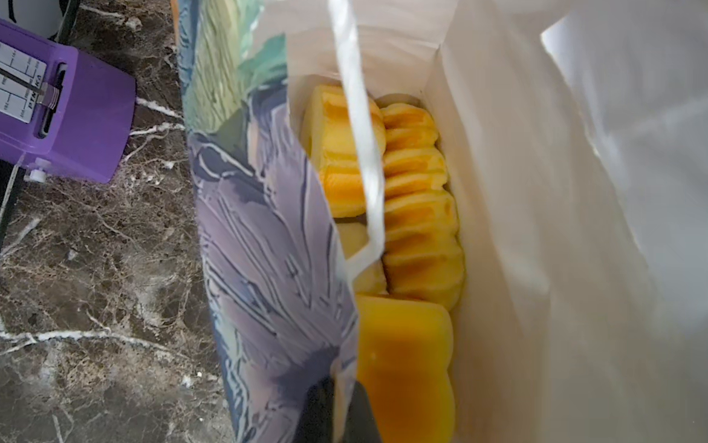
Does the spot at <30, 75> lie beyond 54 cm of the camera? No
